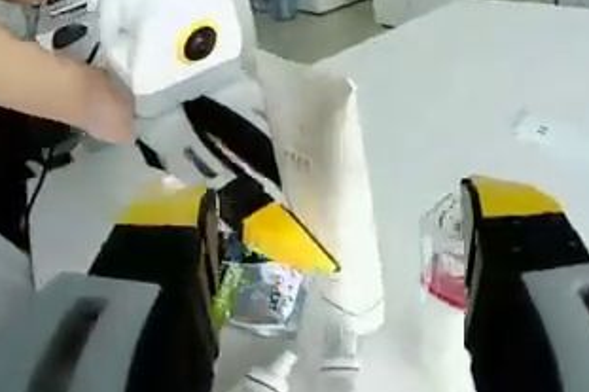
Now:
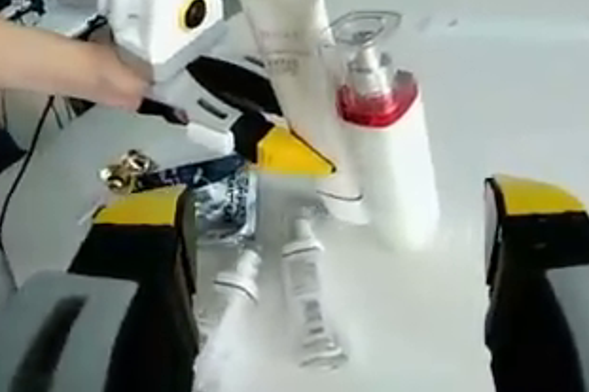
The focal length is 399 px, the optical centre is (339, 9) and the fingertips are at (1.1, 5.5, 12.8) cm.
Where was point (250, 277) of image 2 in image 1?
[284, 377]
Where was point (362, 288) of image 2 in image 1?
out of view
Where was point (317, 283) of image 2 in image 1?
out of view
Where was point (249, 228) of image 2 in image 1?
[290, 324]
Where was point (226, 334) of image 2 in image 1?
out of view
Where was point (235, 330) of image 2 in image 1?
out of view
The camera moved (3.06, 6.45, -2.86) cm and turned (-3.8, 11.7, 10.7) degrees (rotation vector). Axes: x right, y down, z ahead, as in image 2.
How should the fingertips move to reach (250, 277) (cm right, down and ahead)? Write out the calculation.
In image 1: (284, 377)
Lens distortion: too large to triangulate
Depth ~ 21.8 cm
Right of the camera ~ -5.9 cm
Down from the camera ~ 18.0 cm
From the fingertips = (right, down, depth) - fingertips = (-5.9, 18.0, 21.8) - (1.1, 5.5, 12.8) = (-7.0, 12.5, 9.0) cm
If I closed now, would that point be between the fingertips? no
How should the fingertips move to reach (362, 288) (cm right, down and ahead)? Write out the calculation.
In image 1: out of view, so can't triangulate
Depth ~ 21.3 cm
Right of the camera ~ 1.5 cm
Down from the camera ~ 18.2 cm
From the fingertips = (right, down, depth) - fingertips = (1.5, 18.2, 21.3) - (1.1, 5.5, 12.8) = (0.4, 12.7, 8.5) cm
If I closed now, would that point be between the fingertips? no
